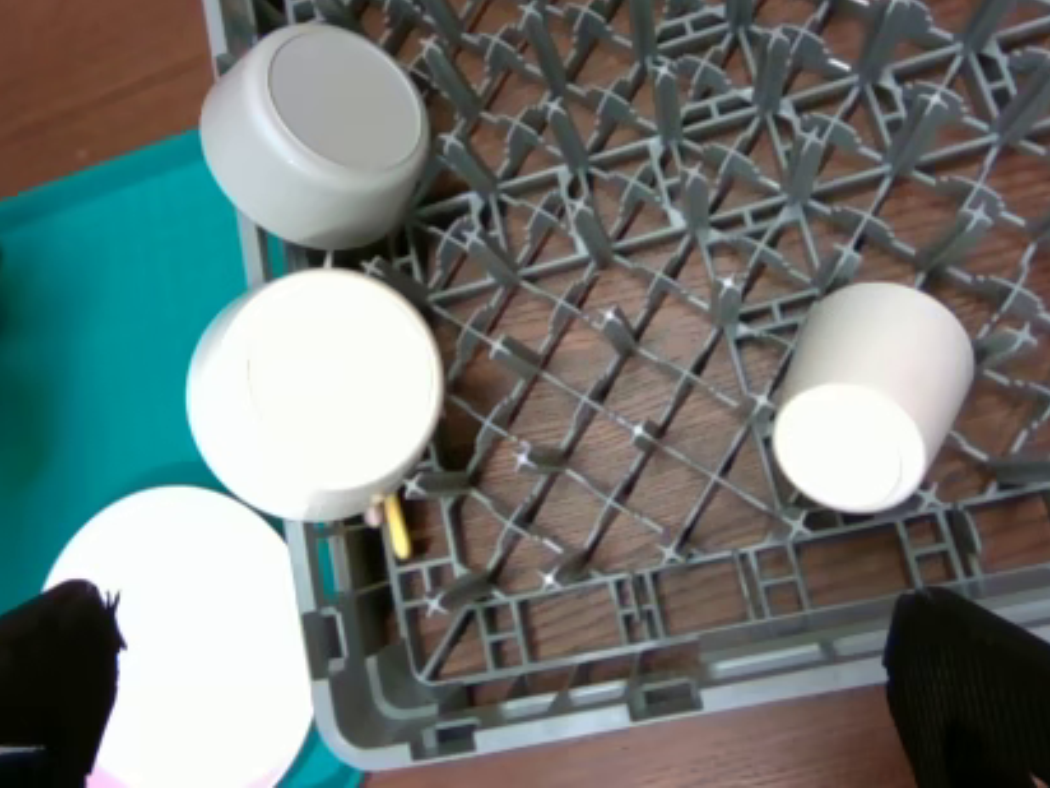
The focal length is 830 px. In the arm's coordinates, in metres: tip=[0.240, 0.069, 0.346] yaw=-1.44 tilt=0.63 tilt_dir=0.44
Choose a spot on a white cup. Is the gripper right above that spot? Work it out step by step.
White cup: at (877, 381)
Where the gripper would land: (648, 501)
Offset right in the image ~ 0.092 m
Offset up in the image ~ 0.049 m
Image right, in the arm's axes = (cos(yaw), sin(yaw)) = (cos(-1.44), sin(-1.44)) = (0.130, -0.991)
Image up, in the arm's axes = (-sin(yaw), cos(yaw)) = (0.991, 0.130)
Move = offset right * image right + offset up * image up = 0.092 * (0.130, -0.991) + 0.049 * (0.991, 0.130) = (0.061, -0.085) m
Goal = tip + move = (0.240, 0.069) + (0.061, -0.085) = (0.301, -0.016) m
Length of the move = sqrt(0.061**2 + (-0.085)**2) = 0.105 m
Lined up (within 0.02 m)? 0.105 >= 0.02, so no
